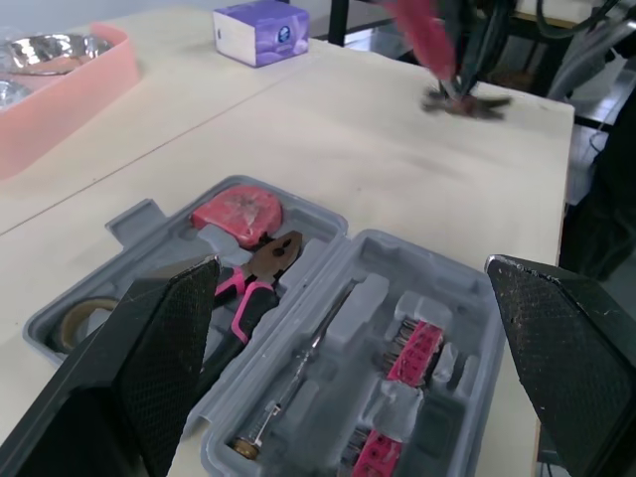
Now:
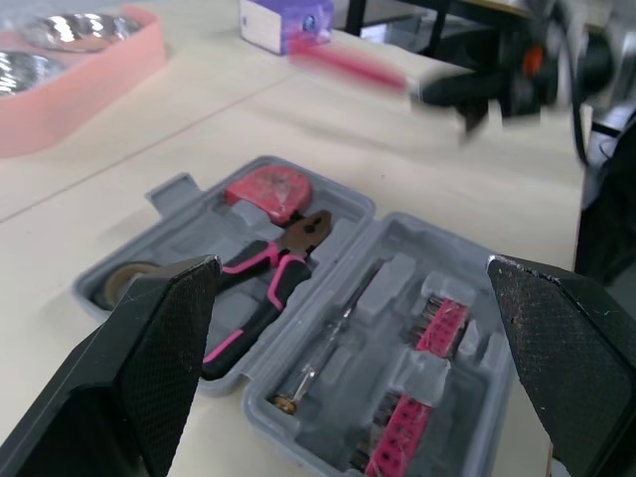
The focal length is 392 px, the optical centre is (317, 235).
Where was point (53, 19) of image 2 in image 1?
[20, 42]
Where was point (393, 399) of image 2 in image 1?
[362, 436]
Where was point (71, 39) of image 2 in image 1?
[37, 61]
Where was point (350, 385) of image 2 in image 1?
[317, 421]
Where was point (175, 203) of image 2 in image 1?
[138, 231]
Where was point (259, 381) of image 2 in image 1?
[219, 424]
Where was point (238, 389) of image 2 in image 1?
[198, 433]
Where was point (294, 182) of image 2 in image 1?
[264, 202]
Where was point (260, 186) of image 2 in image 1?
[228, 209]
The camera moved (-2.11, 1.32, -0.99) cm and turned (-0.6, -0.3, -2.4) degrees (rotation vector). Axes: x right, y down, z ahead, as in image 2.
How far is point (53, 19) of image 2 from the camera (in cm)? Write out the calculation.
Match in image 1: (20, 42)
Lens distortion: small
With the camera's turn undone = (20, 42) rotated by (0.6, 0.3, 2.4) degrees = (30, 25)
Disparity in x = 30 − 53 = -23 px
Pixels from centre = 30 − 317 = -287 px
Depth = (focal length × move right − pixels from centre × move ahead) ÷ disparity = (392 × (-2.11) − (-287) × (-0.99)) ÷ (-23) = (-827.12 − 284.13) ÷ (-23) = -1111.25 ÷ (-23) = 48.3 cm
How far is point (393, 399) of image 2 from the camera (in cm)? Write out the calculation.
Match in image 1: (362, 436)
Lens distortion: small
With the camera's turn undone = (362, 436) rotated by (0.6, 0.3, 2.4) degrees = (356, 433)
Disparity in x = 356 − 393 = -37 px
Pixels from centre = 356 − 317 = 39 px
Depth = (focal length × move right − pixels from centre × move ahead) ÷ disparity = (392 × (-2.11) − 39 × (-0.99)) ÷ (-37) = (-827.12 − (-38.61)) ÷ (-37) = -788.51 ÷ (-37) = 21.3 cm
